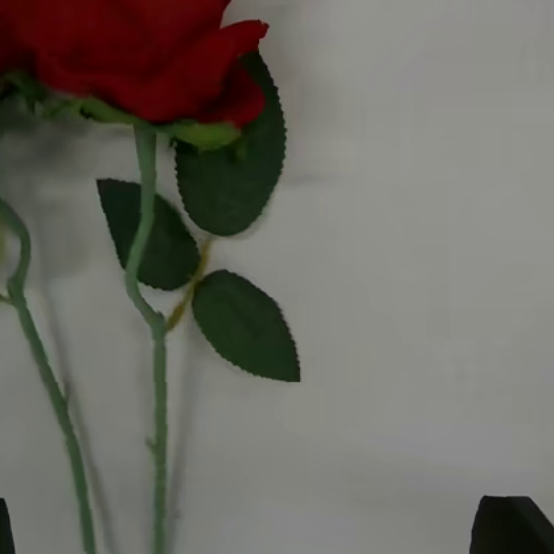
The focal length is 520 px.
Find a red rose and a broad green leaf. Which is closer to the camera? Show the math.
Red rose: pixel (143, 9), depth ≈ 15.3 cm
Broad green leaf: pixel (242, 324), depth ≈ 21.8 cm
Compare the depths: 15.3 < 21.8
Answer: red rose
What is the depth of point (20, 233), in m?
0.24
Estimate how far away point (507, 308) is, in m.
0.20
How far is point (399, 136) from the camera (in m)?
0.20
